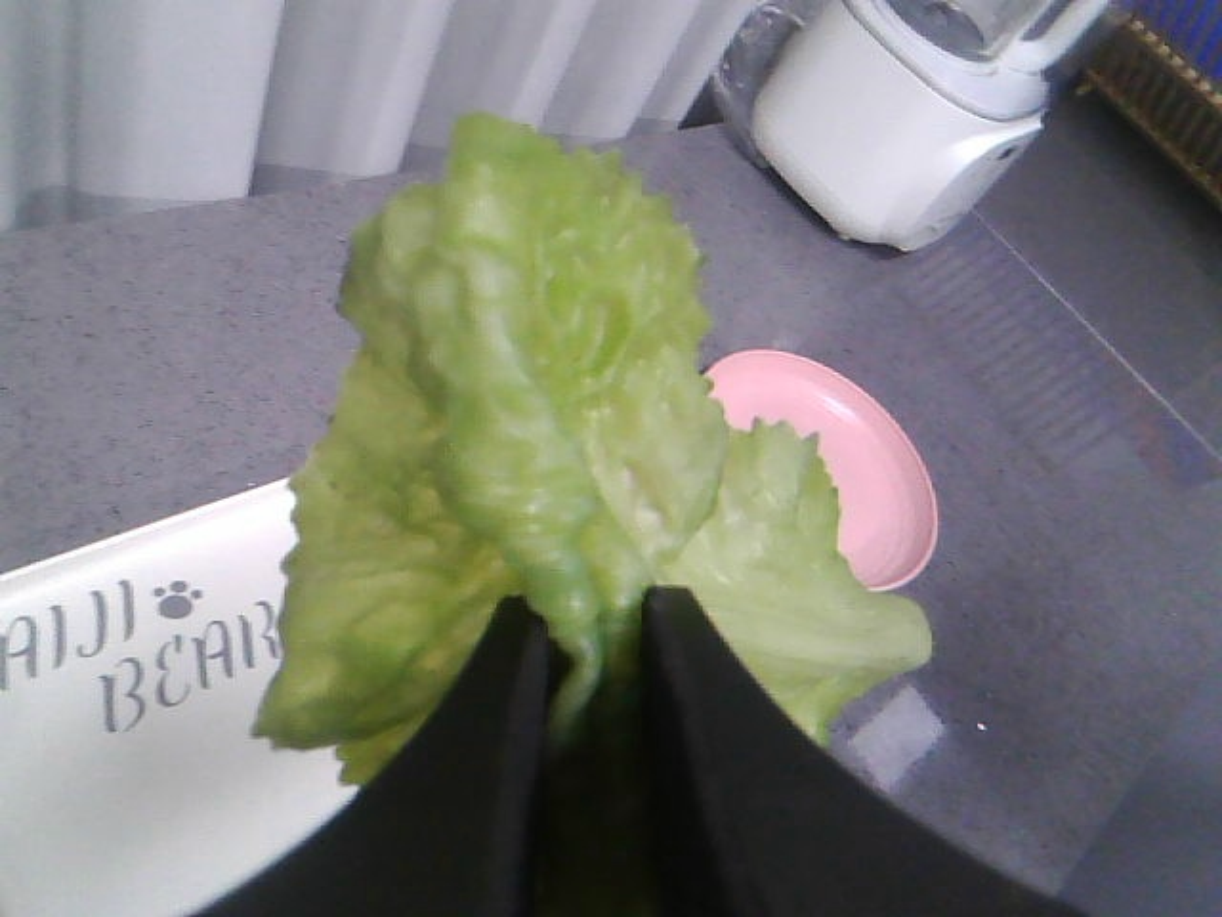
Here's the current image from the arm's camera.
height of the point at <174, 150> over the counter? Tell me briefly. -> It's 4.4 cm up.
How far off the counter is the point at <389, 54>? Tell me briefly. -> Its height is 10.6 cm.
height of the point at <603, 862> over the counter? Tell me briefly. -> Its height is 36.4 cm.
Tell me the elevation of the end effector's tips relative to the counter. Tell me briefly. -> The tips are 35.8 cm up.
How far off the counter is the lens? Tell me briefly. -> It's 46.3 cm up.
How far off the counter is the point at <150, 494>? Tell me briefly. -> It's 0.0 cm up.
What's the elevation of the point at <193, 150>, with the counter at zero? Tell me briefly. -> Its height is 4.6 cm.
